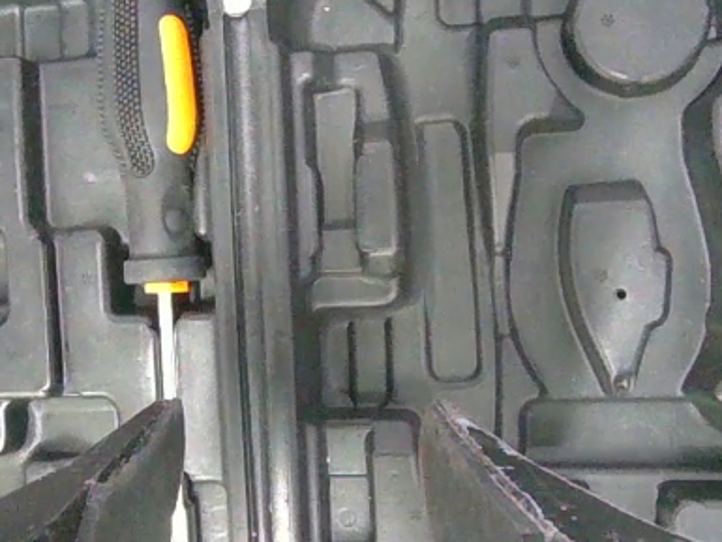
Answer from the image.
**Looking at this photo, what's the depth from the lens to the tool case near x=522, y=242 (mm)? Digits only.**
219

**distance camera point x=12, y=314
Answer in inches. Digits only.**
8.8

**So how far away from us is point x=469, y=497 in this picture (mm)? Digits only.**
103

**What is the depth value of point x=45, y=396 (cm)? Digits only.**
22.1

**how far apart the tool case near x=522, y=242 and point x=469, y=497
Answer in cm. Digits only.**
12.7

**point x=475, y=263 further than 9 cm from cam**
Yes

